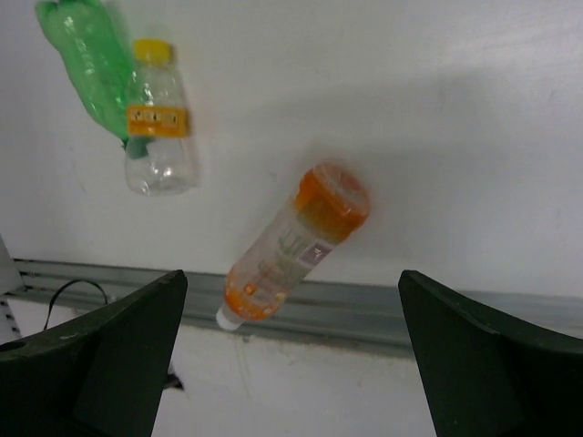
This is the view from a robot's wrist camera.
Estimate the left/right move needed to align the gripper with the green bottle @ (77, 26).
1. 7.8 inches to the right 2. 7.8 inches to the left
2.

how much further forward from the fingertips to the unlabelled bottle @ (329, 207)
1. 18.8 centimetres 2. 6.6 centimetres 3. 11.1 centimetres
3.

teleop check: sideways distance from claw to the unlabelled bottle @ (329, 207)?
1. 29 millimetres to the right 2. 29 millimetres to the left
1.

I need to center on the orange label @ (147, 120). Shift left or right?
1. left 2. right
1.

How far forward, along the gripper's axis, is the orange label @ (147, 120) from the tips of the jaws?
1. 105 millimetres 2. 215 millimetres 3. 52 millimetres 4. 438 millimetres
2.

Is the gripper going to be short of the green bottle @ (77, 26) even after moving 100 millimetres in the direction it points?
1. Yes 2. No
1.

